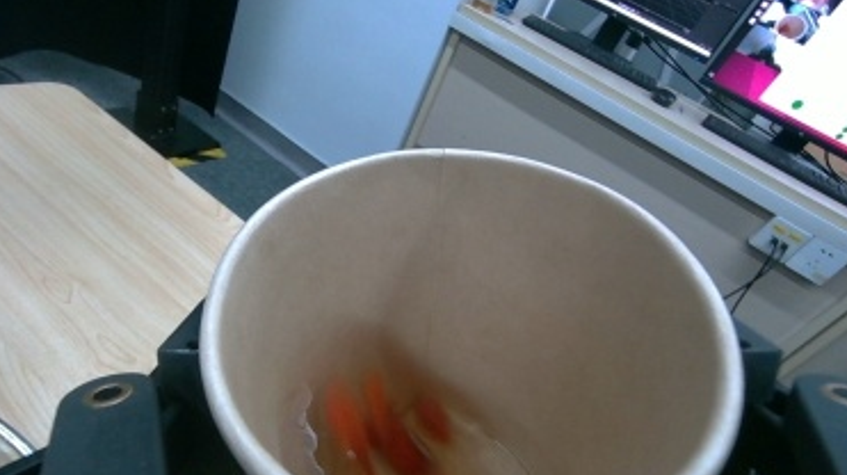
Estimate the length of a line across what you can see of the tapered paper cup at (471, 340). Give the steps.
Real size ≈ 7.2 cm
Edge pixels: (199, 340), (736, 340)
Size in the image = 736 - 199 = 537 px
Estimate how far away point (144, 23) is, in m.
1.486
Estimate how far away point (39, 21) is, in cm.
143.0
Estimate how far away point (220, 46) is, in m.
1.429
